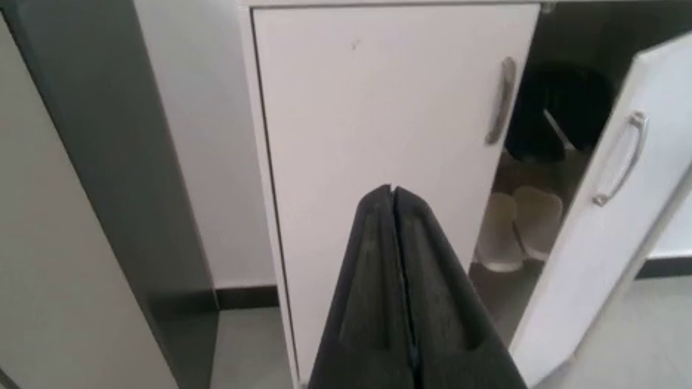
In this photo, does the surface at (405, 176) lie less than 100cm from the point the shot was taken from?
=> Yes
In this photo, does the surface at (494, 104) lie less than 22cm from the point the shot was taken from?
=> No
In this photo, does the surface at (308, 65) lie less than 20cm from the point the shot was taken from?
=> No
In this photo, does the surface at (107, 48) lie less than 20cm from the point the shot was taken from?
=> No
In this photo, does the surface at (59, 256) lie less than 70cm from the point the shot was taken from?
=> Yes
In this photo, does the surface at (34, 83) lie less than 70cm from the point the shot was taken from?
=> Yes
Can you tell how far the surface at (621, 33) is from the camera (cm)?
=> 64.4
